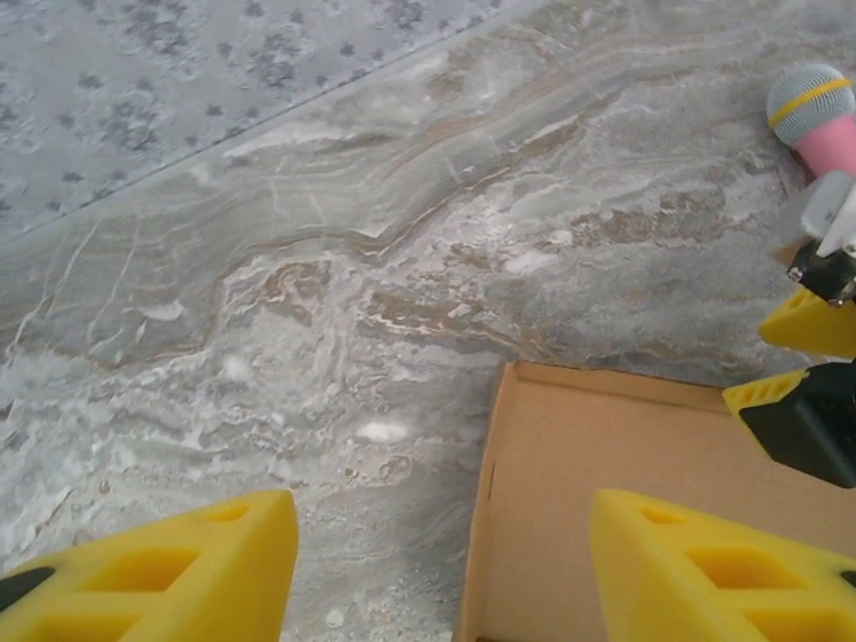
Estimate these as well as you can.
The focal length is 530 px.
Seen from the wrist camera, is moving the small pink toy microphone toward the cardboard located at (575, 434) a move to the right or to the left?
left
Moving the cardboard located at (575, 434) toward the small pink toy microphone: up or down, as seen in the picture?
up
